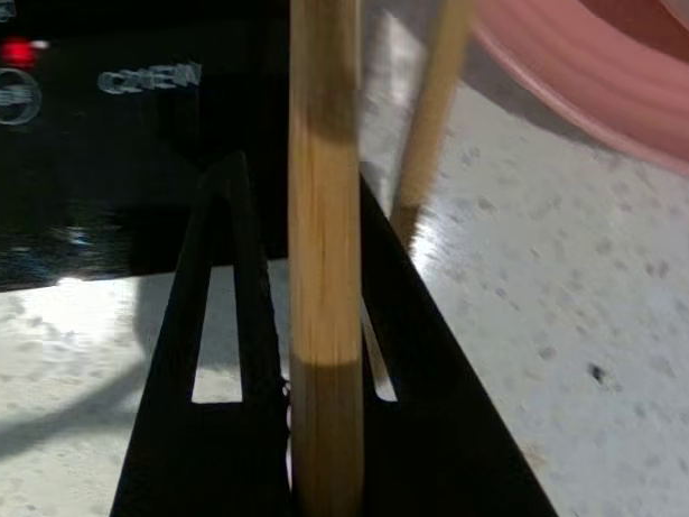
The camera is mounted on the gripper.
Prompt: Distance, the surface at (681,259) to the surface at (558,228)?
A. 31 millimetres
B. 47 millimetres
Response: A.

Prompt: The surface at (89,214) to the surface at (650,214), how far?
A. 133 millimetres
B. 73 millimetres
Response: A.

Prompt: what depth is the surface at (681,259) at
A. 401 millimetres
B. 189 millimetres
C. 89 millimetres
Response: B.

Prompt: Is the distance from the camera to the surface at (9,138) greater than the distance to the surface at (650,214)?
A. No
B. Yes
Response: A.

